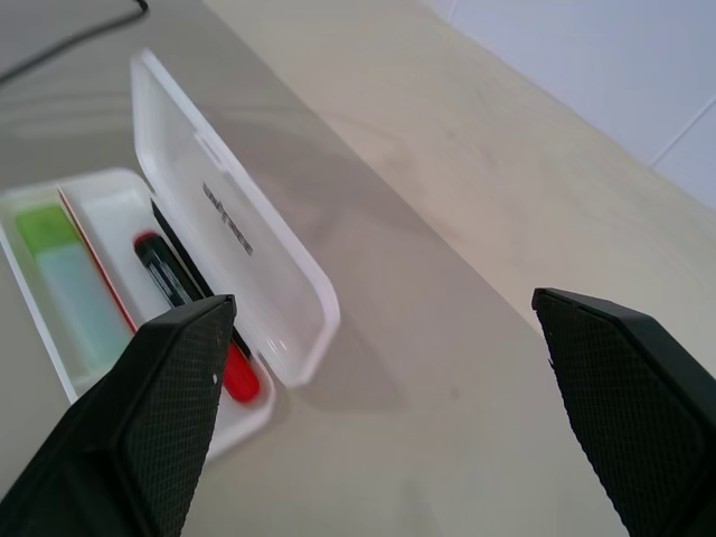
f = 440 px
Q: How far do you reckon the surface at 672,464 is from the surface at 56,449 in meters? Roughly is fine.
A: 0.08 m
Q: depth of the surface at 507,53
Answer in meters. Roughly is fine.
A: 0.65 m
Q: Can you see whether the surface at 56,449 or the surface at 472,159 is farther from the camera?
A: the surface at 472,159
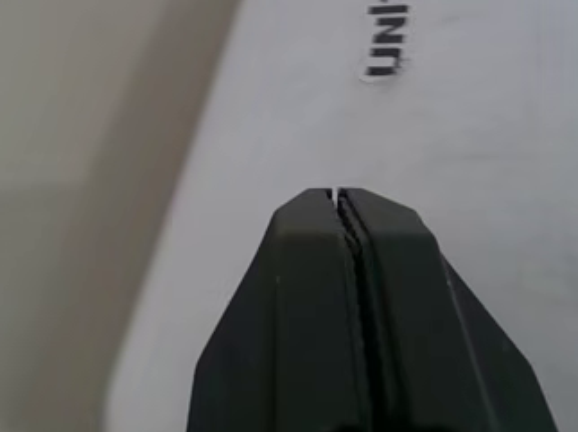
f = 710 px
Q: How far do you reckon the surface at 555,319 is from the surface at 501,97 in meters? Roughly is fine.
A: 0.04 m
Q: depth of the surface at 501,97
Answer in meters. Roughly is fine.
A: 0.11 m
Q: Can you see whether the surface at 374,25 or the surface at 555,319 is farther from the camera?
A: the surface at 374,25
